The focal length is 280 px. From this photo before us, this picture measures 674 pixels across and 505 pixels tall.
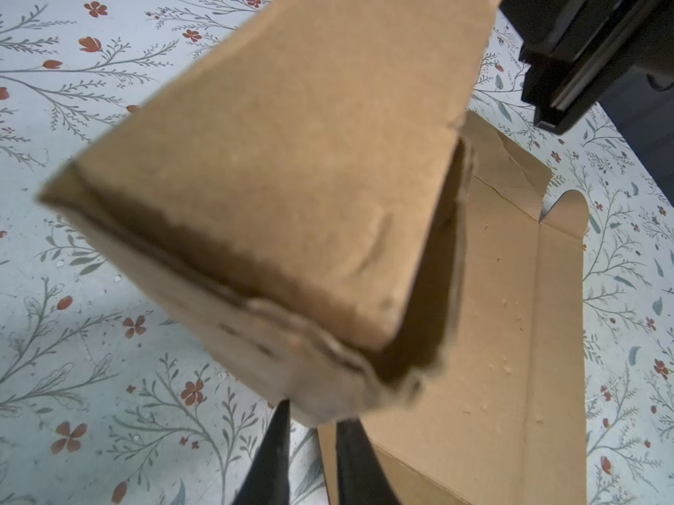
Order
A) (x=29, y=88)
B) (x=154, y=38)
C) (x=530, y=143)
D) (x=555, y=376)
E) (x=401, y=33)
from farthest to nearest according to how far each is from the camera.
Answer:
(x=530, y=143), (x=555, y=376), (x=154, y=38), (x=29, y=88), (x=401, y=33)

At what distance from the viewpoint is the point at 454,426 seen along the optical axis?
0.678ft

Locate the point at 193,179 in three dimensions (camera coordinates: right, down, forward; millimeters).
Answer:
(-22, -10, 41)

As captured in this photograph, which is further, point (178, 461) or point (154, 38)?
point (154, 38)

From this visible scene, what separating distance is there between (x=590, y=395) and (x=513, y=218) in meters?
0.164

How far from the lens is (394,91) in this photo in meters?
0.055

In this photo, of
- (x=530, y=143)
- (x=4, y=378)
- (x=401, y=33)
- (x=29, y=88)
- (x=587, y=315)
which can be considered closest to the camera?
(x=401, y=33)

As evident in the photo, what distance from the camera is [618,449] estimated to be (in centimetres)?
26.1

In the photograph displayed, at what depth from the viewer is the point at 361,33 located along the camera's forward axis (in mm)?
60

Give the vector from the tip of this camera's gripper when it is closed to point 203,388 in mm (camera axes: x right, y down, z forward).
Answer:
(-69, 23, 65)

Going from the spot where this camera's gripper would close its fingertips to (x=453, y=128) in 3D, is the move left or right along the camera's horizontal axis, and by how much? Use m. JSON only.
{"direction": "right", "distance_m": 0.030}

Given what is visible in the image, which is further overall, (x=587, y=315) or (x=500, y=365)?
(x=587, y=315)

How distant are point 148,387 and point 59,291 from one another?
0.072 m

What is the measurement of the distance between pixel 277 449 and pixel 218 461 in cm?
11.2

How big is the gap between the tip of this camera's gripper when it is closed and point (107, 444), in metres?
0.122

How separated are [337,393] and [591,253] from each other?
40.9 cm

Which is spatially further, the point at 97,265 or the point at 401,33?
the point at 97,265

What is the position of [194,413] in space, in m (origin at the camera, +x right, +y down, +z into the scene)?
(-0.080, 0.084, 0.153)

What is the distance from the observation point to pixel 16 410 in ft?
0.410

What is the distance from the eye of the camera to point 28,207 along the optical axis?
155 mm

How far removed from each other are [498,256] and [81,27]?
1.322 ft

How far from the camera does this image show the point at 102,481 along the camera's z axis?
5.07 inches

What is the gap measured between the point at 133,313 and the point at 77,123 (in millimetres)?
134

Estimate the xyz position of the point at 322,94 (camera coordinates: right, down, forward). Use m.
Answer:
(-0.003, -0.027, 0.051)

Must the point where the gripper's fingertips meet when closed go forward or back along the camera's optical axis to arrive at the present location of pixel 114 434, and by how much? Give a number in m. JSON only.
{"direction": "forward", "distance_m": 0.043}

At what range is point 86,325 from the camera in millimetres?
147

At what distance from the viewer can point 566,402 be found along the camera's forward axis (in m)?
0.255
